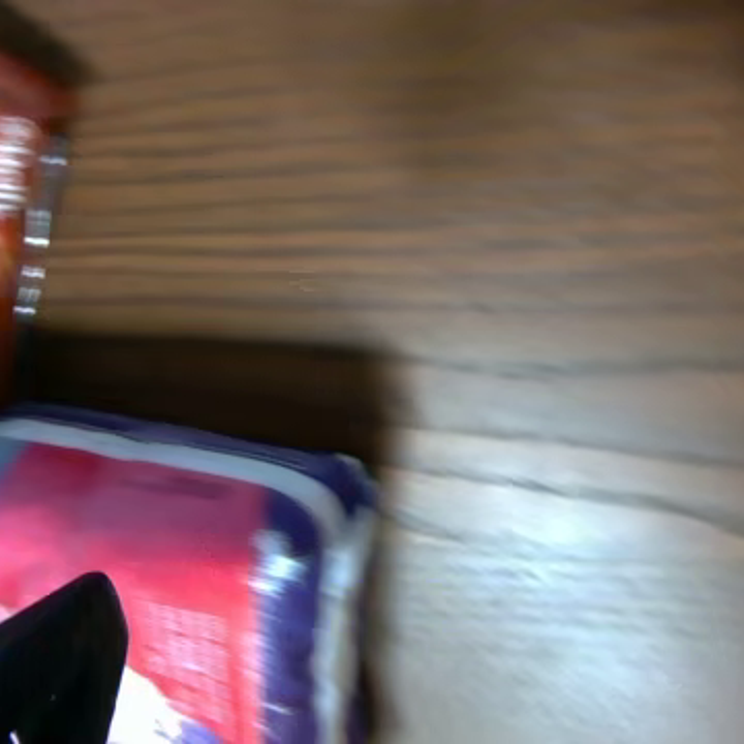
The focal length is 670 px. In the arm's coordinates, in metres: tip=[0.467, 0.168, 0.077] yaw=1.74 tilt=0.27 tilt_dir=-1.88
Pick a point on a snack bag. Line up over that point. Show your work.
Snack bag: pixel (21, 497)
Spot straight below the gripper: (519, 407)
Error right in the picture ≈ -0.114 m
Error up in the picture ≈ -0.016 m
Picture right, in the arm's axes = (cos(yaw), sin(yaw)) = (cos(1.74), sin(1.74)) = (-0.168, 0.986)
Picture up, in the arm's axes = (-sin(yaw), cos(yaw)) = (-0.986, -0.168)
Move = error right · picture right + error up · picture up = -0.114 · (-0.168, 0.986) + (-0.016) · (-0.986, -0.168) = (0.035, -0.110) m
Goal = tip + move = (0.467, 0.168) + (0.035, -0.110) = (0.502, 0.058) m
Length of the move = √(0.035² + (-0.110)²) = 0.115 m
Lined up before the move (within 0.02 m)? 0.115 ≥ 0.02, so no
